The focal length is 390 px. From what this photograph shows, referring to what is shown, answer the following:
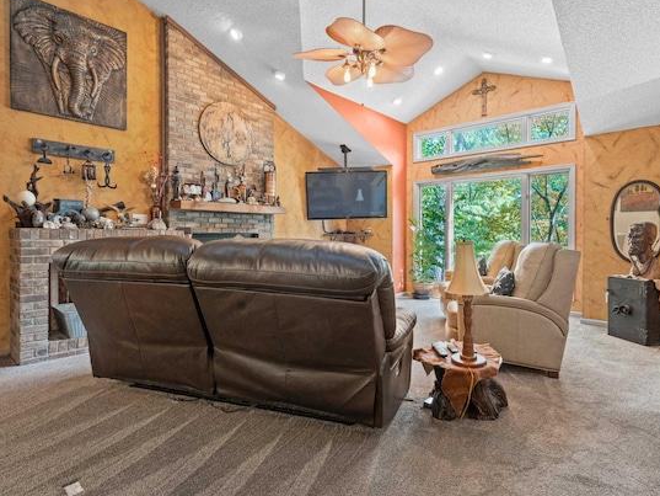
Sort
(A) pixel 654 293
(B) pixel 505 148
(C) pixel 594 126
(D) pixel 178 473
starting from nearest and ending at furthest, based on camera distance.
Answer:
(D) pixel 178 473
(A) pixel 654 293
(C) pixel 594 126
(B) pixel 505 148

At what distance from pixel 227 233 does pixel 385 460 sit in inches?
174

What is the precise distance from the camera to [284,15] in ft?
14.0

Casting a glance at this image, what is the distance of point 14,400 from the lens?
2581mm

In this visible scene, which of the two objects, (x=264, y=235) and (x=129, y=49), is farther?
(x=264, y=235)

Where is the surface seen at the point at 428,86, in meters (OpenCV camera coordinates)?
(1.54, -2.51, 6.02)

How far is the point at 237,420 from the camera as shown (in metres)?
2.19

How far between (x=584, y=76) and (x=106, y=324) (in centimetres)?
462

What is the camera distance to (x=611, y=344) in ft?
12.3

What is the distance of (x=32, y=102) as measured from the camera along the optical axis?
3.92 metres

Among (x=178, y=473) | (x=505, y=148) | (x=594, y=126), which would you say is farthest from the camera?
(x=505, y=148)

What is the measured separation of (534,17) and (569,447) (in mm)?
3956

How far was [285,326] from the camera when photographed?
6.18 feet

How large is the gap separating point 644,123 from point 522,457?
4.27m

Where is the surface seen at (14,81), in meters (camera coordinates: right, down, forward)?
(-2.98, -1.57, 3.81)

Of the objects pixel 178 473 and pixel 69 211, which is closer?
pixel 178 473

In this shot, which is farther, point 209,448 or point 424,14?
point 424,14

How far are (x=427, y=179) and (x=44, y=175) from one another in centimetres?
536

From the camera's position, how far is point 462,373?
2100mm

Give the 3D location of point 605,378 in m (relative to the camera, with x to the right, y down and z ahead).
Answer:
(2.04, 0.96, 2.82)

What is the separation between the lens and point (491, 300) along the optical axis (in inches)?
119

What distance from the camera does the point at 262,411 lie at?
2.28 meters

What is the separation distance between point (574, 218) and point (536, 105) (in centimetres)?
171
